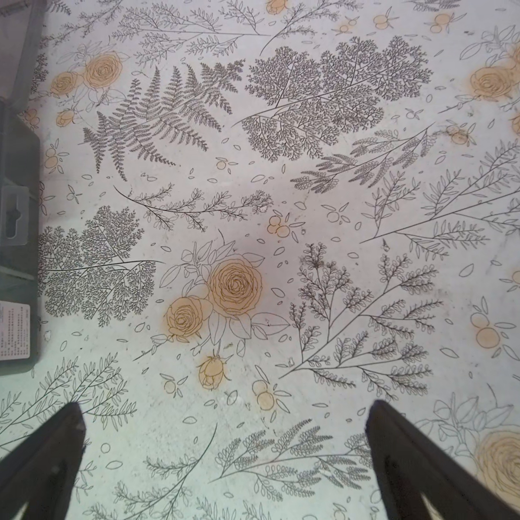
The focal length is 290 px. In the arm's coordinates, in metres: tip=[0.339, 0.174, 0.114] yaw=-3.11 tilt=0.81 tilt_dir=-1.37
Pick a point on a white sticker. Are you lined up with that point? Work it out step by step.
White sticker: at (12, 345)
Where the gripper would land if lowered straight down: (250, 389)
Error right in the image ≈ -0.151 m
Error up in the image ≈ 0.025 m
Image right, in the arm's axes = (cos(yaw), sin(yaw)) = (cos(-3.11), sin(-3.11)) = (-1.000, -0.032)
Image up, in the arm's axes = (-sin(yaw), cos(yaw)) = (0.032, -1.000)
Move = error right × image right + error up × image up = -0.151 × (-1.000, -0.032) + 0.025 × (0.032, -1.000) = (0.152, -0.020) m
Goal = tip + move = (0.339, 0.174) + (0.152, -0.020) = (0.491, 0.154) m
Length of the move = √(0.152² + (-0.020)²) = 0.153 m
Lined up (within 0.02 m)? 0.153 ≥ 0.02, so no
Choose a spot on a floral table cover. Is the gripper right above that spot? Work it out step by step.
Floral table cover: at (345, 188)
Where the gripper would land if lowered straight down: (250, 389)
Error right in the image ≈ 0.073 m
Error up in the image ≈ 0.128 m
Image right, in the arm's axes = (cos(yaw), sin(yaw)) = (cos(-3.11), sin(-3.11)) = (-1.000, -0.032)
Image up, in the arm's axes = (-sin(yaw), cos(yaw)) = (0.032, -1.000)
Move = error right × image right + error up × image up = 0.073 × (-1.000, -0.032) + 0.128 × (0.032, -1.000) = (-0.069, -0.130) m
Goal = tip + move = (0.339, 0.174) + (-0.069, -0.130) = (0.270, 0.044) m
Length of the move = √((-0.069)² + (-0.130)²) = 0.147 m
Lined up (within 0.02 m)? 0.147 ≥ 0.02, so no
